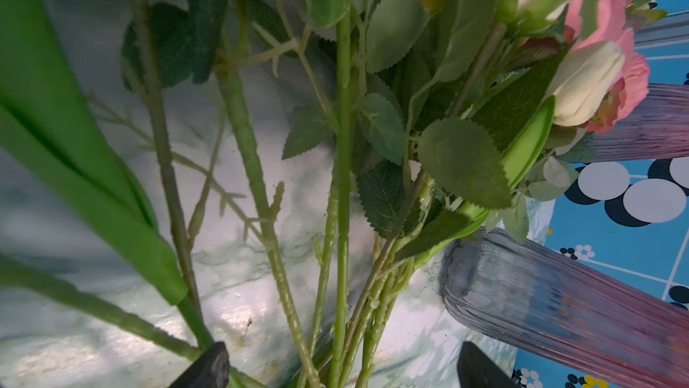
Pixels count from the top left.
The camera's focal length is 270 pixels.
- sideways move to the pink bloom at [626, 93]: 25.2cm to the right
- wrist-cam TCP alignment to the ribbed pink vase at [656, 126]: 35.9cm to the right and 2.3cm up
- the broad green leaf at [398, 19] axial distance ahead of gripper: 7.6cm
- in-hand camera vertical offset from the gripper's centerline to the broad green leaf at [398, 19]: 10.2cm up
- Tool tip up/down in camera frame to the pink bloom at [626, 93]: up
